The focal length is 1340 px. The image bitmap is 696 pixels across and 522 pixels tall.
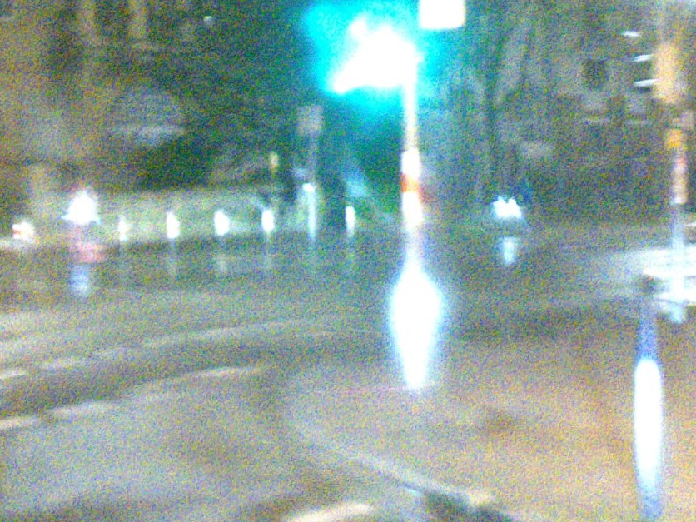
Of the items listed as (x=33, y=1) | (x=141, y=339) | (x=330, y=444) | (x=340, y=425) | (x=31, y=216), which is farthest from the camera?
(x=33, y=1)

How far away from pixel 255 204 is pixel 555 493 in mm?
32641

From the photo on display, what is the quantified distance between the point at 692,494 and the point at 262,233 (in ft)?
109

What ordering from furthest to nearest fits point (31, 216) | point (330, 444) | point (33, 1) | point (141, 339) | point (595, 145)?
point (595, 145)
point (33, 1)
point (31, 216)
point (141, 339)
point (330, 444)

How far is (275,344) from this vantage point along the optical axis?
13701 mm

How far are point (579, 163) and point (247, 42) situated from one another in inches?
1046

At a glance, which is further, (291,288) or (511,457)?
(291,288)

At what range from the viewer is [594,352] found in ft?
39.1

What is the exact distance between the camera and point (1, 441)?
8336mm

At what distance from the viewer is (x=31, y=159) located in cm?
4130

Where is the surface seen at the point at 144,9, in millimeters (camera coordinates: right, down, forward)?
(-6310, -7418, 41142)

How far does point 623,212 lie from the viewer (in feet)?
177

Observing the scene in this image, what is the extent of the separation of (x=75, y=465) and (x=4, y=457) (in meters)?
0.55

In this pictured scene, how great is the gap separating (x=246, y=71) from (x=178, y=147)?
3.62m

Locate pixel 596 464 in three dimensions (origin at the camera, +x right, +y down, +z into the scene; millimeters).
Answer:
(1313, 1019, 7220)

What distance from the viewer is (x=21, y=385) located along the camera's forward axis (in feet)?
35.2

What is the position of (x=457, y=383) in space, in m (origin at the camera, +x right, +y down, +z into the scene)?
(0.84, 0.90, 10.44)

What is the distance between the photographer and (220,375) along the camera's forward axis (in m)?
11.1

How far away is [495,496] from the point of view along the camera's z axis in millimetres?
6657

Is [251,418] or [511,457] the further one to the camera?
[251,418]

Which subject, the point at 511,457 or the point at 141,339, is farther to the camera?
the point at 141,339

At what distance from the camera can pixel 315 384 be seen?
10.8m

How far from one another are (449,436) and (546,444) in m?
0.86
